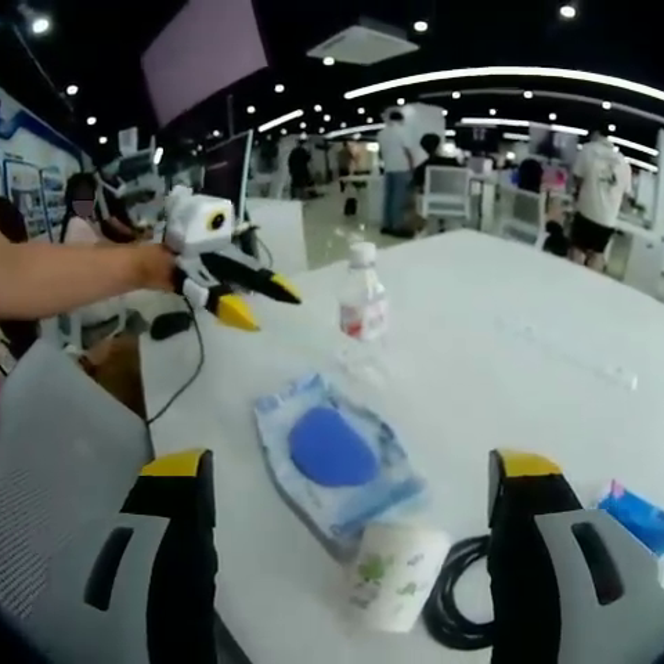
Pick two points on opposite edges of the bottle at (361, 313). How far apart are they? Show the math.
Actual size ≈ 5.5 cm
Edges: (341, 314), (386, 313)
Apparent size = sqrt((386 - 341)^2 + (314 - 313)^2) = 45 px
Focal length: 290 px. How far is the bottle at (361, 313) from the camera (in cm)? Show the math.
Distance = focal length * actual size / apparent size = 290 * 5.5 / 45 = 35.4 cm
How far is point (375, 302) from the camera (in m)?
0.34
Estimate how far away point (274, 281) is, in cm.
34.0
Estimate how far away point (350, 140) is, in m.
4.66
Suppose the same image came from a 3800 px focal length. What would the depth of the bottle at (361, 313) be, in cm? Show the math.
Distance = focal length * actual size / apparent size = 3800 * 5.5 / 45 = 464.4 cm
